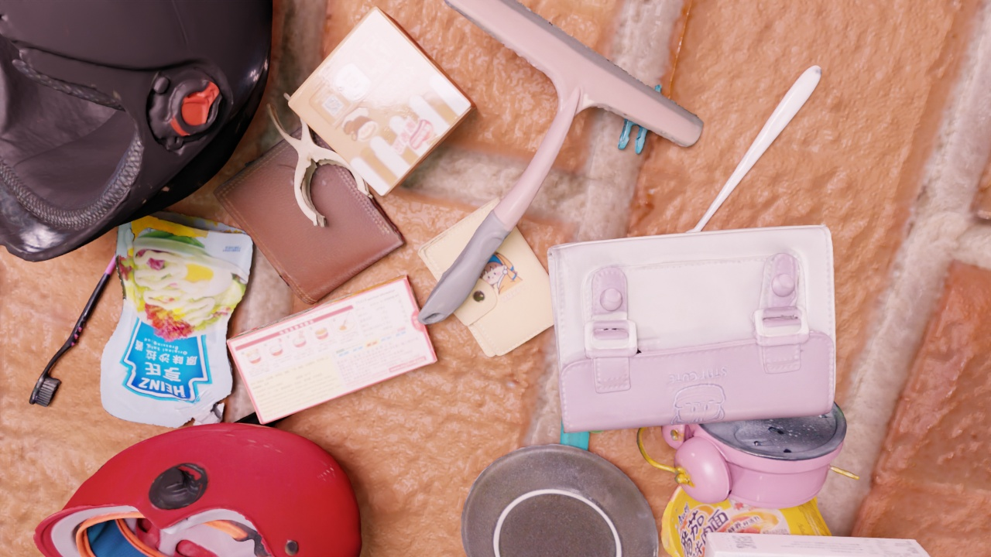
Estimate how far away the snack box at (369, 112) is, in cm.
52.9
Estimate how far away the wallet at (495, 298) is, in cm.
58.9
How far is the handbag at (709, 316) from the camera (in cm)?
52.7
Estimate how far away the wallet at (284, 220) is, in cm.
57.6
